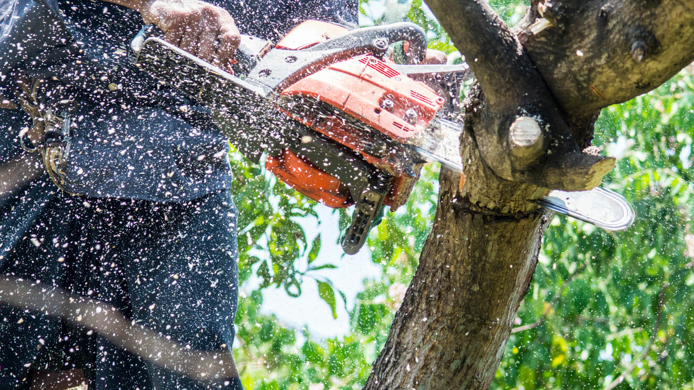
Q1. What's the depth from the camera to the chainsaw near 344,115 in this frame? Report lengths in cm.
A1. Looks like 140.3 centimetres.

